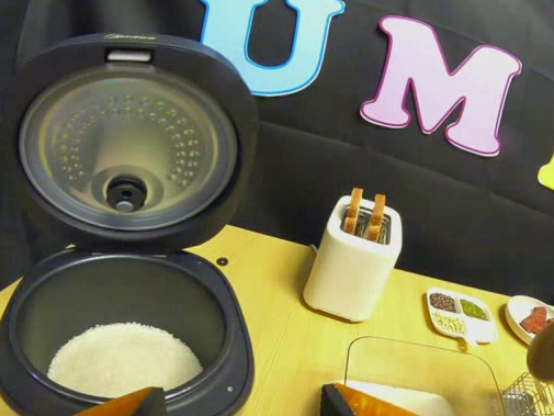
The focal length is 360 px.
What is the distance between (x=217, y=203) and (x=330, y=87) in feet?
1.715

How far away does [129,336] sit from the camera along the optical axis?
14.21 inches

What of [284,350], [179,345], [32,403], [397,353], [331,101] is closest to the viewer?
[32,403]

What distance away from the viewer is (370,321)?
0.578 m

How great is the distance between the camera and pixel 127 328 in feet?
1.223

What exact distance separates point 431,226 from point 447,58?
0.465 meters

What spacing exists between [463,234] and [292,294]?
508mm

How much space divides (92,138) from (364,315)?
0.505m

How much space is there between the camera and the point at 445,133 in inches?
29.25

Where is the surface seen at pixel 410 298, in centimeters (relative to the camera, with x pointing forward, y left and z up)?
(67.1, -28.2, -20.6)

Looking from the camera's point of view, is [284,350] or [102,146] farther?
[284,350]

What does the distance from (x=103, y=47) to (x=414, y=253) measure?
83.1 cm

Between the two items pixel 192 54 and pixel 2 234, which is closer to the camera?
pixel 192 54

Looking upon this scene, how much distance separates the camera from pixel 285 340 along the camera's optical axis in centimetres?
49.1

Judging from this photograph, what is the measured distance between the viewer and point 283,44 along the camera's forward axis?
71.9 cm

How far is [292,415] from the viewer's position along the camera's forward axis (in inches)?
14.09

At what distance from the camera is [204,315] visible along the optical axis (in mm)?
342

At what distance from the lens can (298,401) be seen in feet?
1.254

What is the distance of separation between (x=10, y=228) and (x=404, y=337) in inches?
42.26

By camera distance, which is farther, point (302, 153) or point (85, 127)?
point (302, 153)

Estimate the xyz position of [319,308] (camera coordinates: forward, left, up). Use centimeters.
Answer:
(56.9, -7.5, -19.2)

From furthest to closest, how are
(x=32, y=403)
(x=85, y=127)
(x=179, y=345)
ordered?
(x=179, y=345) → (x=85, y=127) → (x=32, y=403)

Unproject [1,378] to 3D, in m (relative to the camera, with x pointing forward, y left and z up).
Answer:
(0.173, 0.207, -0.144)
